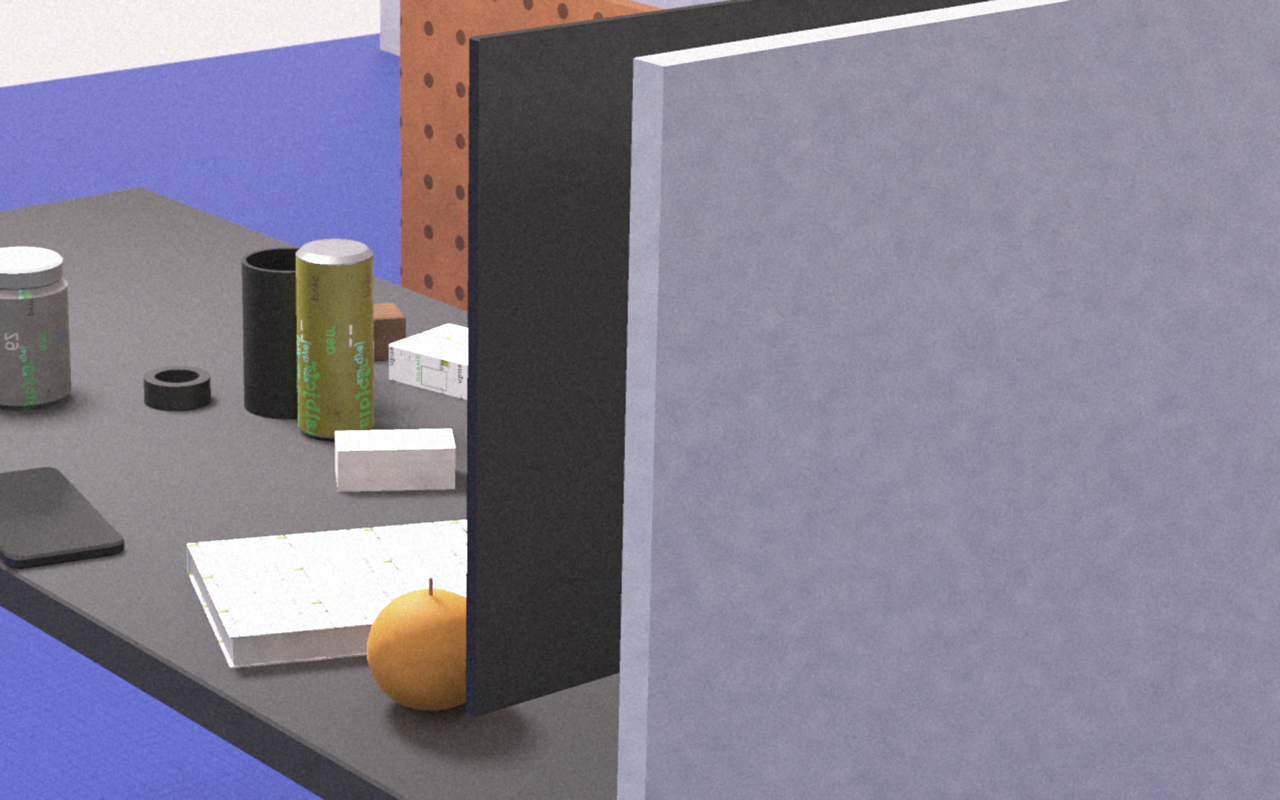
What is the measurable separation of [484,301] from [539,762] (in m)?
0.314

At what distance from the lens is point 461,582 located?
1861 millimetres

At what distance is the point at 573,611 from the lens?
1.561 m

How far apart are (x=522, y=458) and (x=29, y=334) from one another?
77.2 cm

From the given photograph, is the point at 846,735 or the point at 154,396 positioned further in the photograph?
the point at 154,396

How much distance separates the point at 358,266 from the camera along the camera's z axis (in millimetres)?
2120

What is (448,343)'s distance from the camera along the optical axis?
7.502ft

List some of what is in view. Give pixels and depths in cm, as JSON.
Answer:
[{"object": "can", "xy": [335, 338], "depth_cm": 212.9}, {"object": "phone", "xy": [50, 521], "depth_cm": 197.5}]

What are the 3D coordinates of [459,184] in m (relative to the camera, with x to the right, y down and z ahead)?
(-0.172, -0.205, 2.943)

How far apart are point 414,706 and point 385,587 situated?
151 mm

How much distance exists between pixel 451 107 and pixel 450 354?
0.713 m

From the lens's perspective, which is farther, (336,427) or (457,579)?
(336,427)

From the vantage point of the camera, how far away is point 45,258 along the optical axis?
2.200m

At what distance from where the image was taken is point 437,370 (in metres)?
2.259

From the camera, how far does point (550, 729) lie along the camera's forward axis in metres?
1.710

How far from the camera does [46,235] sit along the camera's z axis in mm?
2646

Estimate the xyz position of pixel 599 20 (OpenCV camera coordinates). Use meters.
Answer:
(-0.019, -0.181, 1.476)
